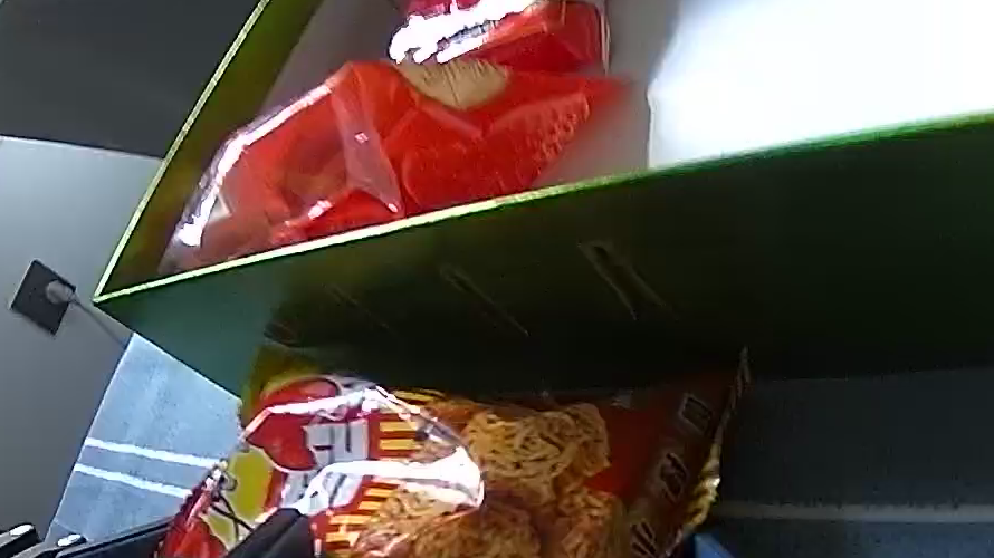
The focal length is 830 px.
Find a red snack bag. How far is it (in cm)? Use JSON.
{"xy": [384, 143], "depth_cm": 19.9}
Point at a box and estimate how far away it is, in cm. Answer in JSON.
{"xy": [862, 153], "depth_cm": 10.7}
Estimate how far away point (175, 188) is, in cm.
26.7
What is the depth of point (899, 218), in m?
0.116
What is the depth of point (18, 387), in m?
1.016
